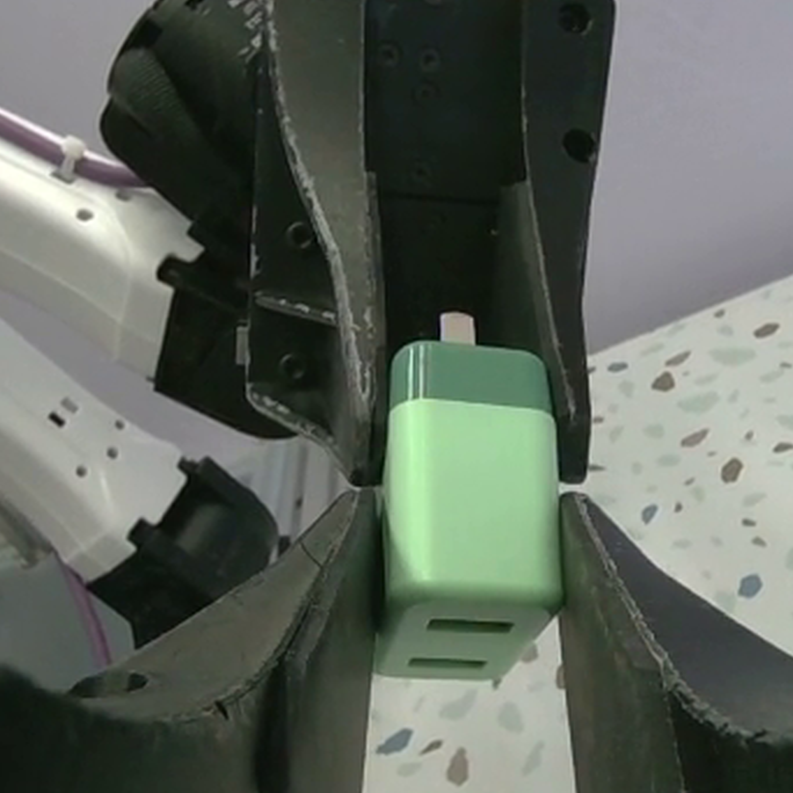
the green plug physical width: 0.025 metres
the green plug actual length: 0.054 metres
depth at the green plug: 0.140 metres
